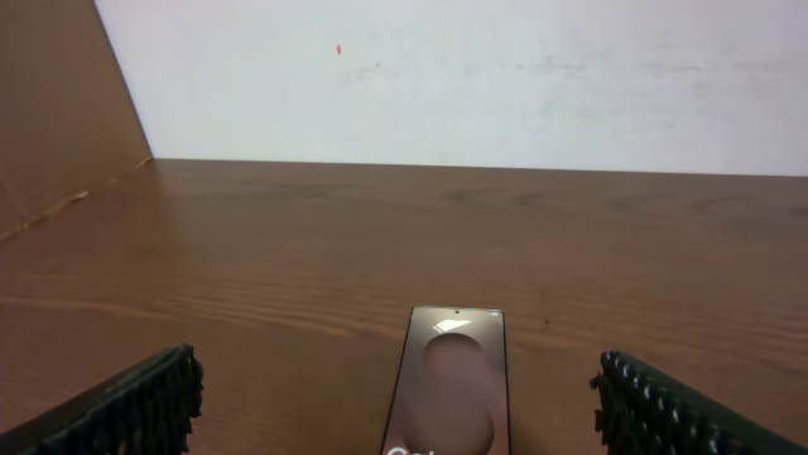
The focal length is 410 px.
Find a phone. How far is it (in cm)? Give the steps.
Pixel: (447, 417)
Edges: (397, 381), (506, 381)
Size in pixels = 506 - 397 = 109 px
Actual size ≈ 7.6 cm
Depth = focal length · actual size / size in pixels = 410 · 7.6 / 109 = 28.6 cm
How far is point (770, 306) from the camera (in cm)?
34.2
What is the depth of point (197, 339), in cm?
33.3
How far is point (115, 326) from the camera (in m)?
0.35
